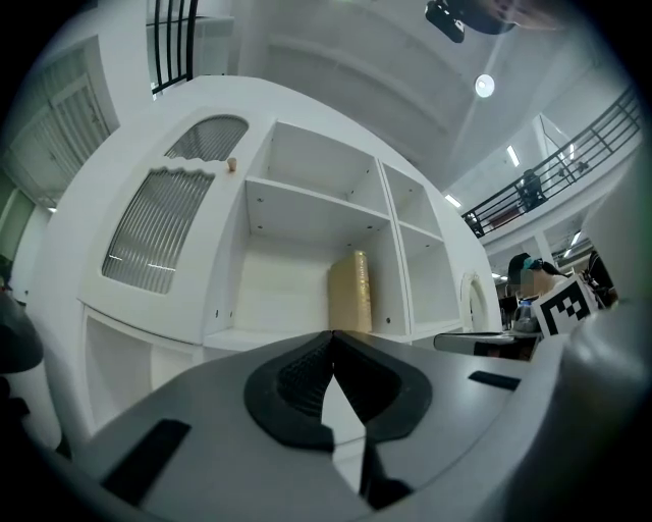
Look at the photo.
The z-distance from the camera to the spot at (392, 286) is 0.373 m.
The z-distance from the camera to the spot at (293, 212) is 0.397 m.
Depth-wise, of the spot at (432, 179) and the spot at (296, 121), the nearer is the spot at (296, 121).
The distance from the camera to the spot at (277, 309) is 0.445 m.
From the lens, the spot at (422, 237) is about 0.489 m away.
